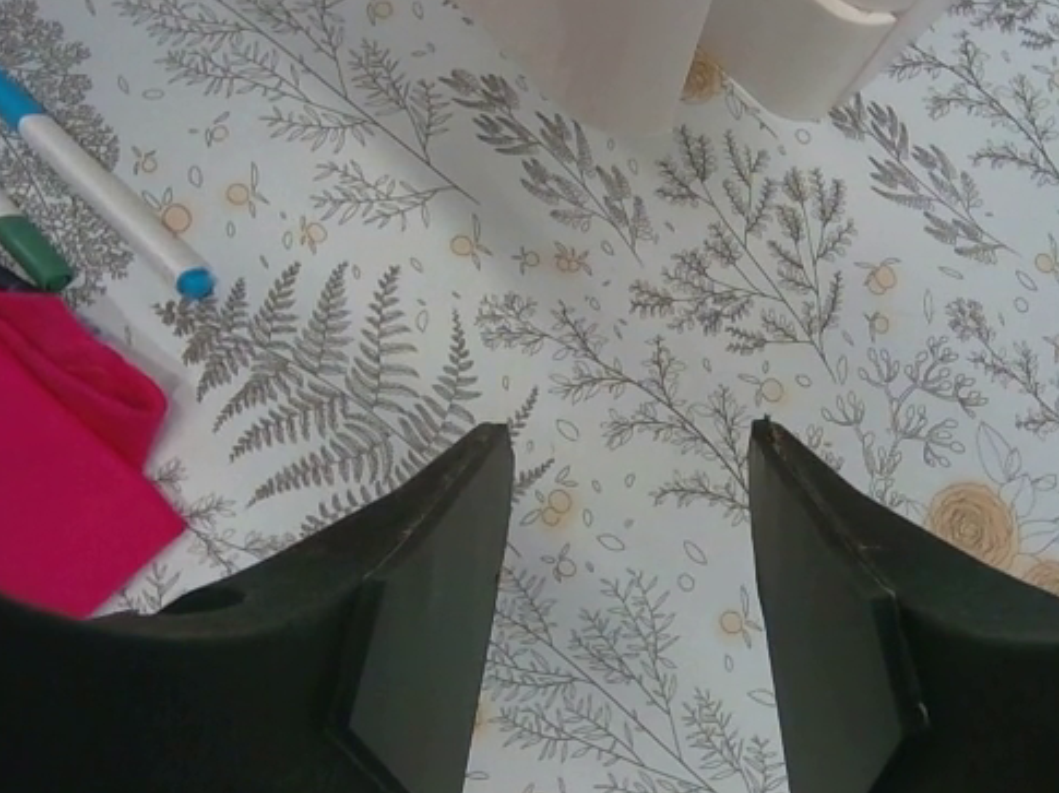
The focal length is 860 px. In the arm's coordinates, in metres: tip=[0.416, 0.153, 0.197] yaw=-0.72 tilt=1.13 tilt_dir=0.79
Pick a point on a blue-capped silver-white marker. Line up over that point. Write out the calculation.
Blue-capped silver-white marker: at (90, 180)
Going straight down, the gripper lands at: (570, 502)
Gap right in the image ≈ -0.184 m
Gap up in the image ≈ 0.116 m
Image right, in the arm's axes = (cos(yaw), sin(yaw)) = (cos(-0.72), sin(-0.72)) = (0.752, -0.659)
Image up, in the arm's axes = (-sin(yaw), cos(yaw)) = (0.659, 0.752)
Move = gap right × image right + gap up × image up = -0.184 × (0.752, -0.659) + 0.116 × (0.659, 0.752) = (-0.062, 0.208) m
Target = tip + move = (0.416, 0.153) + (-0.062, 0.208) = (0.354, 0.361) m
Distance to move = √((-0.062)² + 0.208²) = 0.217 m
Lined up before the move (within 0.02 m)? 0.217 ≥ 0.02, so no
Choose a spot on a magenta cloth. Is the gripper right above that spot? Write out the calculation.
Magenta cloth: at (51, 514)
Going straight down, the gripper lands at: (570, 502)
Gap right in the image ≈ -0.176 m
Gap up in the image ≈ -0.008 m
Image right, in the arm's axes = (cos(yaw), sin(yaw)) = (cos(-0.72), sin(-0.72)) = (0.752, -0.659)
Image up, in the arm's axes = (-sin(yaw), cos(yaw)) = (0.659, 0.752)
Move = gap right × image right + gap up × image up = -0.176 × (0.752, -0.659) + (-0.008) × (0.659, 0.752) = (-0.138, 0.110) m
Target = tip + move = (0.416, 0.153) + (-0.138, 0.110) = (0.278, 0.263) m
Distance to move = √((-0.138)² + 0.110²) = 0.176 m
Lined up (within 0.02 m)? 0.176 ≥ 0.02, so no
